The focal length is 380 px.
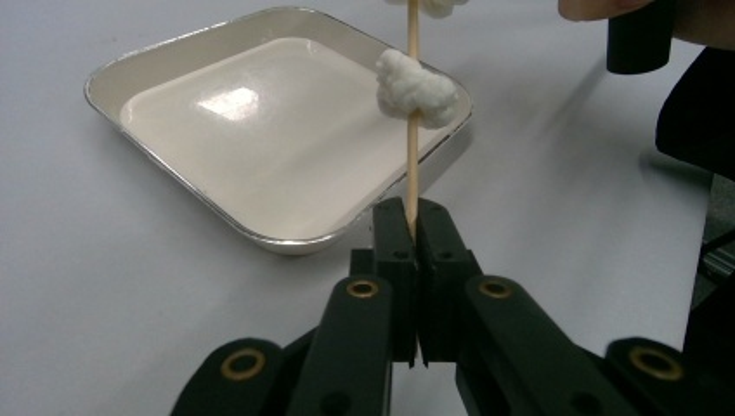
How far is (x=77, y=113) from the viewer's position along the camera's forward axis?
0.603 ft

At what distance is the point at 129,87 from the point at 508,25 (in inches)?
11.54

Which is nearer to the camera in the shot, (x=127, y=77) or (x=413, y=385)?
(x=413, y=385)

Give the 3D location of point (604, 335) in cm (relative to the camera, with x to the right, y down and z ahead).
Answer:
(9.1, 4.9, 14.4)

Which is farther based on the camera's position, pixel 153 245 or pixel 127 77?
pixel 127 77

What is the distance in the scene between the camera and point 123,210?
0.499ft

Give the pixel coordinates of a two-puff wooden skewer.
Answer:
(413, 130)

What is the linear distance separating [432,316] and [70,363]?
0.374 ft

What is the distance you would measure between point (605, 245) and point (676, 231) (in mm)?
45

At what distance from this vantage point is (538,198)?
0.619ft

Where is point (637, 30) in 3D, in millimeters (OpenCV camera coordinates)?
(124, -82, 171)

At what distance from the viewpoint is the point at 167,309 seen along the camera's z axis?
12.9 centimetres

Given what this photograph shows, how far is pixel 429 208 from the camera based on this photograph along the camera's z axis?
3.86 inches

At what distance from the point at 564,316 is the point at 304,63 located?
0.199 meters

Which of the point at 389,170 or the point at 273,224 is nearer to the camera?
the point at 273,224

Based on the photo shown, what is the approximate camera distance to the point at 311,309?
0.447 feet

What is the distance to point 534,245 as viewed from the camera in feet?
0.554

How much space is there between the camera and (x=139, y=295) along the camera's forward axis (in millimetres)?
131
